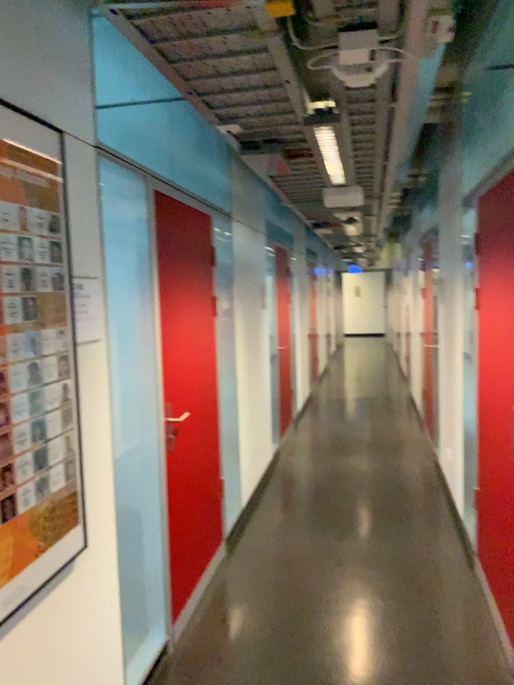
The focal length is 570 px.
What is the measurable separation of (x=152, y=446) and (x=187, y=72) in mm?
1532

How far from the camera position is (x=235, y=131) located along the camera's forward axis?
95.4 inches

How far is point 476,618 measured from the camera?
2811 mm

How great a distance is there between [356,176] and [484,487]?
5.74ft

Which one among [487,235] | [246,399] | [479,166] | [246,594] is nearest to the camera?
[487,235]

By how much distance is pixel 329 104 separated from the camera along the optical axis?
6.95 ft

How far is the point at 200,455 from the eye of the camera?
10.4 feet

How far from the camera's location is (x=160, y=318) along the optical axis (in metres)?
2.58

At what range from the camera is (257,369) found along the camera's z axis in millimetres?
4730

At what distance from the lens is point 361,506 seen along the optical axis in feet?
14.3

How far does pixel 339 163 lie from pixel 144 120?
5.85 feet

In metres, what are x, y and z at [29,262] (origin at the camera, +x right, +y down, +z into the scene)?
(-0.61, -0.20, 1.54)

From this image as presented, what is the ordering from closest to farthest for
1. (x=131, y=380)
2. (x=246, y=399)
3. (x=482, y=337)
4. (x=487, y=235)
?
(x=131, y=380)
(x=487, y=235)
(x=482, y=337)
(x=246, y=399)

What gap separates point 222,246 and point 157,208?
3.60 feet

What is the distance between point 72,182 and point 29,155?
234 mm

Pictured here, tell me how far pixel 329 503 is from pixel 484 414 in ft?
6.29

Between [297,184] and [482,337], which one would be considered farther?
[297,184]

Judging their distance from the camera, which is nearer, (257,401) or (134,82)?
(134,82)

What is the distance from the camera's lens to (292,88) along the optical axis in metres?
1.92

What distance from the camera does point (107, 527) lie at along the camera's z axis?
2.02 meters

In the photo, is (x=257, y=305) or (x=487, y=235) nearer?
(x=487, y=235)

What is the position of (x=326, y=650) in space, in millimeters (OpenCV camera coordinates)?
(322, 1436, 2611)

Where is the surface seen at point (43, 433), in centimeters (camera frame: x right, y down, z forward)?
(-59, 27, 159)
